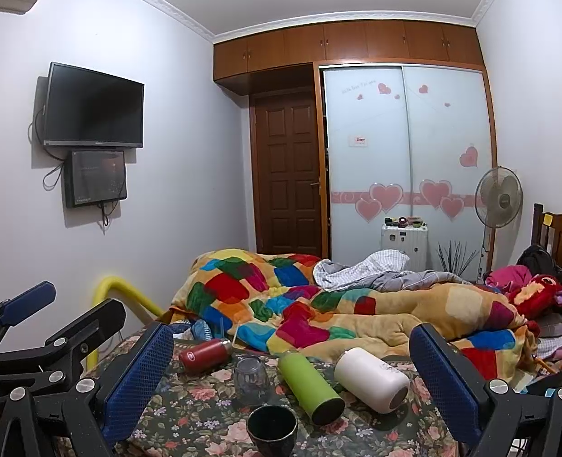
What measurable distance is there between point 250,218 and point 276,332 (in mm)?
2508

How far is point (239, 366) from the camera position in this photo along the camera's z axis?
0.47m

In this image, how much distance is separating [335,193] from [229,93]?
1.61 m

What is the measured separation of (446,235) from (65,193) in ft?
8.68

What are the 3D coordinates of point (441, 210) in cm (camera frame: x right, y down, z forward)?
(132.0, -16.8, 205.1)

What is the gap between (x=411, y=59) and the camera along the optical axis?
1875 mm

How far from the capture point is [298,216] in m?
3.08

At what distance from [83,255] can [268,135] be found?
7.695 ft

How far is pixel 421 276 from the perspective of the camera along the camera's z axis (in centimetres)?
93.7

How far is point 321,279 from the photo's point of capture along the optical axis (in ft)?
4.13

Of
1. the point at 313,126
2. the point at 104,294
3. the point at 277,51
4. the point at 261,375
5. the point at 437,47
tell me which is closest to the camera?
the point at 261,375

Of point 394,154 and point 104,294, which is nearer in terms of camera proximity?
point 104,294

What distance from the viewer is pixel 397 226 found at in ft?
6.39

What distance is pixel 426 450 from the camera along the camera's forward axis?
0.30 m

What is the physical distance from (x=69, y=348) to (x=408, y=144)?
2400 millimetres

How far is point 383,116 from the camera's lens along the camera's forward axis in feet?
6.88

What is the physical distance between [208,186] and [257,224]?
93.5 centimetres

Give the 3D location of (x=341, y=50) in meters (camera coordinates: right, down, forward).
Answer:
(0.509, -1.550, 2.053)

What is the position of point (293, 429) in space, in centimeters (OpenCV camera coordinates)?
(1.6, 28.9, 33.2)

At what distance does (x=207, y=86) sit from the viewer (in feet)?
7.80

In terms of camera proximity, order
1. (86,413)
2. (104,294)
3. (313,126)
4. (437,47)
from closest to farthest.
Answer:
(86,413)
(104,294)
(437,47)
(313,126)

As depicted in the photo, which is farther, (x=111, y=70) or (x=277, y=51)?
(x=277, y=51)

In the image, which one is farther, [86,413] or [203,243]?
[203,243]
